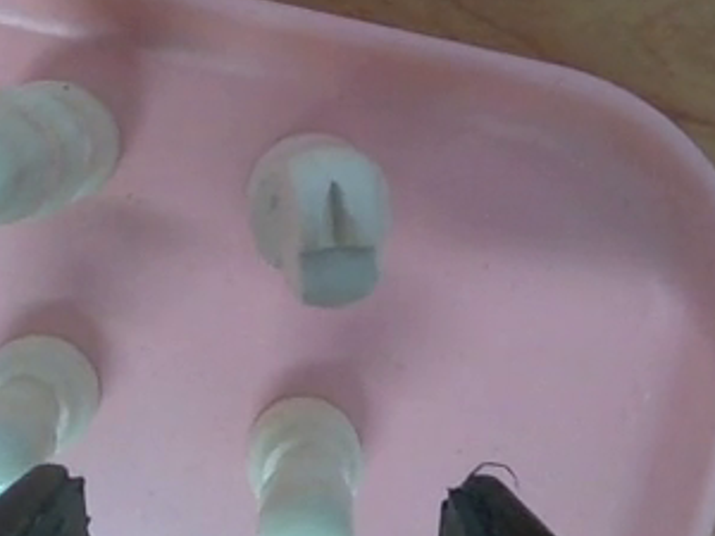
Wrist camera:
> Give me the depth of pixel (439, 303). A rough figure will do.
13 cm
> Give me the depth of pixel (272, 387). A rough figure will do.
13 cm
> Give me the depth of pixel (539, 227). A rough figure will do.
13 cm
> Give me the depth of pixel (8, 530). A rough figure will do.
7 cm
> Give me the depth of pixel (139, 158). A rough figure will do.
12 cm
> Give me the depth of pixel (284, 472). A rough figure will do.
12 cm
